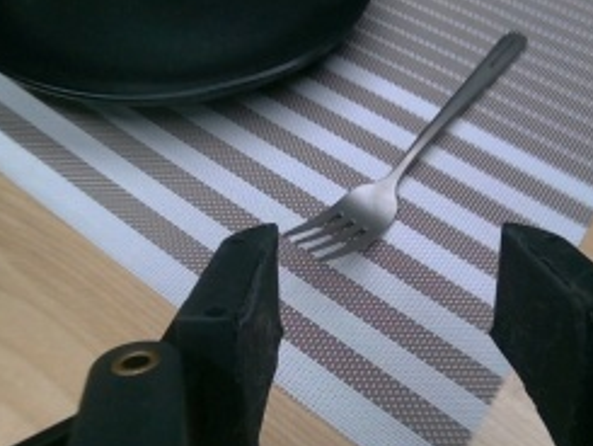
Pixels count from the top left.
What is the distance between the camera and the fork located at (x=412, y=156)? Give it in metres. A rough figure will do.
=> about 0.23 m
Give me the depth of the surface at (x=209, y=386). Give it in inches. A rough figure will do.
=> about 3 in
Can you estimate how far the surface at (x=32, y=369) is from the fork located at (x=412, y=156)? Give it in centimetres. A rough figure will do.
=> about 17 cm
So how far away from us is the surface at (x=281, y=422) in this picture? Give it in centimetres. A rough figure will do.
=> about 17 cm
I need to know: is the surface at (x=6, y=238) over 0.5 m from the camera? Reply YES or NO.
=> NO
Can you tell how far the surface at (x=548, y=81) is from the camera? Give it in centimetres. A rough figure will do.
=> about 26 cm
